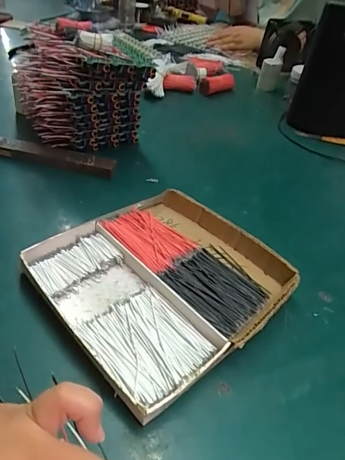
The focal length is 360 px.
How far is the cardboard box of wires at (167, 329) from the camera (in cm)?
34.8
